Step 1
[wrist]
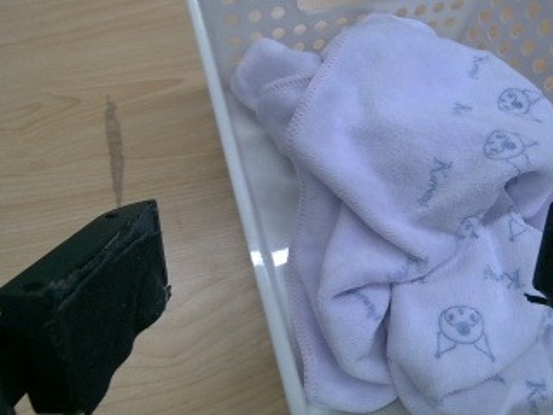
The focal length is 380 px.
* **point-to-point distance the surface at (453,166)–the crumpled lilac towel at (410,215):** 3.1 centimetres
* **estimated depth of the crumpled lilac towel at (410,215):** 18.3 centimetres
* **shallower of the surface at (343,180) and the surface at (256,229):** The surface at (256,229)
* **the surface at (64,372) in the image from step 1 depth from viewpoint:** 6.0 centimetres
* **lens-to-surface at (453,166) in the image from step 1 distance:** 17.6 centimetres
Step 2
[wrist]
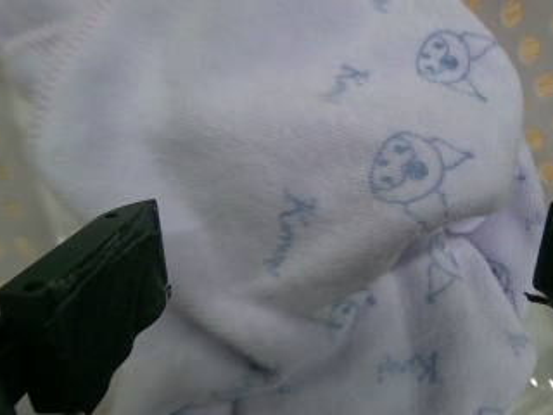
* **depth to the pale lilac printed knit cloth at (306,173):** 10.0 centimetres
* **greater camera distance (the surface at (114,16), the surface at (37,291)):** The surface at (114,16)
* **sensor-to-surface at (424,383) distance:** 11.5 centimetres
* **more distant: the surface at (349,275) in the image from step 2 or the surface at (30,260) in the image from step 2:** The surface at (30,260) in the image from step 2
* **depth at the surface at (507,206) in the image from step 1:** 19.5 centimetres
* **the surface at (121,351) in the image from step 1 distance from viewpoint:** 7.4 centimetres
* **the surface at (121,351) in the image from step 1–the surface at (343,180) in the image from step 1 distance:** 14.0 centimetres
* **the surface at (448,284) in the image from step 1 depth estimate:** 17.6 centimetres
